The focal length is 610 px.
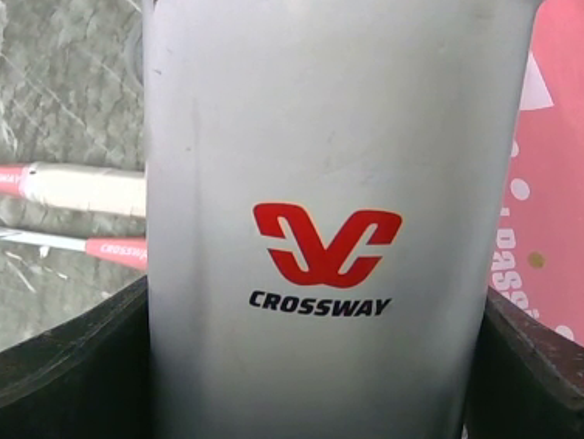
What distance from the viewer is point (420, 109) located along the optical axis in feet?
0.253

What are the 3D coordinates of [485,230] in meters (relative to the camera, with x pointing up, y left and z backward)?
(-0.002, -0.031, -0.094)

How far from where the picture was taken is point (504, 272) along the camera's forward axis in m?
0.286

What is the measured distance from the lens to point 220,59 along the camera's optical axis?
0.254 feet

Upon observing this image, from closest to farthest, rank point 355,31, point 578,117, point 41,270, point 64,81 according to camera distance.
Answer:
point 355,31, point 578,117, point 41,270, point 64,81

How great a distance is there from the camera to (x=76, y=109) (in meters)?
0.375

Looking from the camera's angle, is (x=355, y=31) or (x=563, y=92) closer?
(x=355, y=31)

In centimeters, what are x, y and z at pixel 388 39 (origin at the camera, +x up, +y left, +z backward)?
(2.2, -1.2, -7.3)

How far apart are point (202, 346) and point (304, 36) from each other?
0.049 m

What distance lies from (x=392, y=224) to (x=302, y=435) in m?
0.037

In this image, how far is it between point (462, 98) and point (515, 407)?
50 mm

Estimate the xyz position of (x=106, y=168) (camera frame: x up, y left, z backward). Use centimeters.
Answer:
(2.8, 10.2, -34.3)

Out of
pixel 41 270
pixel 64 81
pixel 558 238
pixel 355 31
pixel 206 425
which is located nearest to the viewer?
pixel 355 31

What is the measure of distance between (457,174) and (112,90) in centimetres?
32.8

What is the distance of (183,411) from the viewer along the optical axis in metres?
0.102

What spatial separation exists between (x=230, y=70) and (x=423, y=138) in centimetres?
2.6

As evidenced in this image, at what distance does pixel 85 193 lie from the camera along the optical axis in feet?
1.101

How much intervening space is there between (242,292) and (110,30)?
1.121ft

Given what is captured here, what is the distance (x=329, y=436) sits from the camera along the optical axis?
0.094m

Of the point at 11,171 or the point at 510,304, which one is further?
the point at 11,171

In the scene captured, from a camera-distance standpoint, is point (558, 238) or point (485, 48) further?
point (558, 238)

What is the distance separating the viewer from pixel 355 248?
0.272ft

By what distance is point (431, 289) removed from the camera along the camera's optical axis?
0.294 ft
